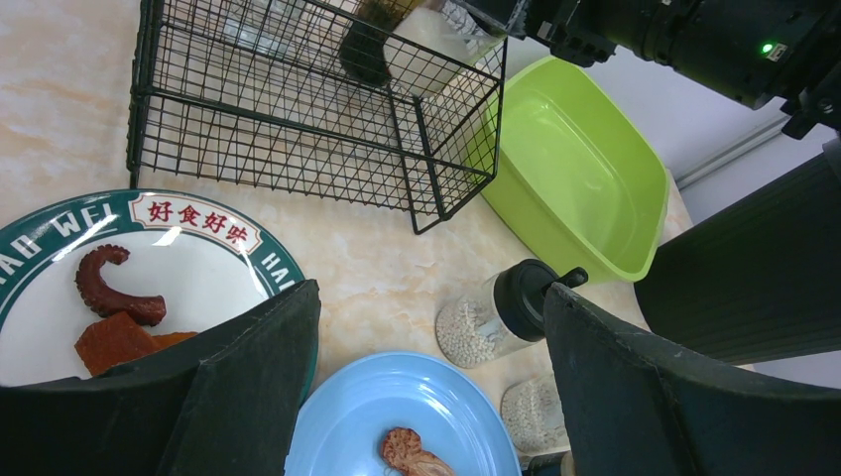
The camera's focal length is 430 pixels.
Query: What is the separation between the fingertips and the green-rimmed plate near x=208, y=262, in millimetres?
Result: 225 millimetres
